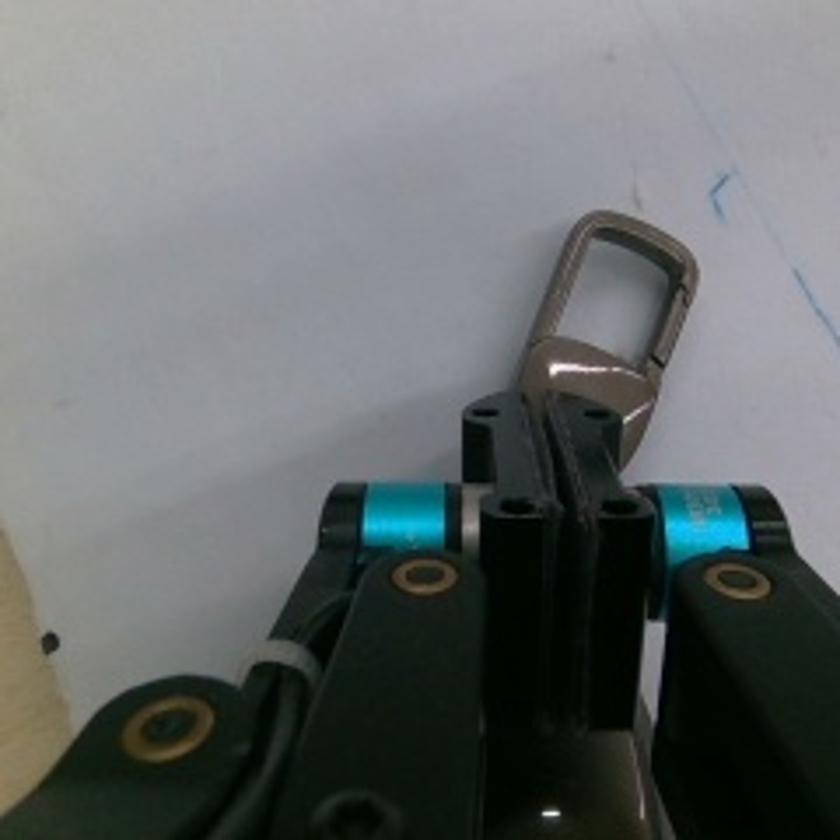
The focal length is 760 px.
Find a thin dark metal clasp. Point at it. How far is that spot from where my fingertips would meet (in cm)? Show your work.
Where the fingertips would meet: pixel (527, 470), depth ≈ 11.4 cm
Thin dark metal clasp: pixel (568, 365), depth ≈ 9.7 cm
Forward = object depth − fingertip depth = 9.7 − 11.4 = -1.7 cm
Right of the fingertips ≈ 0.4 cm
Down from the fingertips ≈ -1.4 cm
Distance = √(forward² + right² + down²) = √((-1.7)² + 0.4² + (-1.4)²) = 2.2 cm
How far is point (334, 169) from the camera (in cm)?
12.5
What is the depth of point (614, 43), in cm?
12.9
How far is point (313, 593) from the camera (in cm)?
8.0
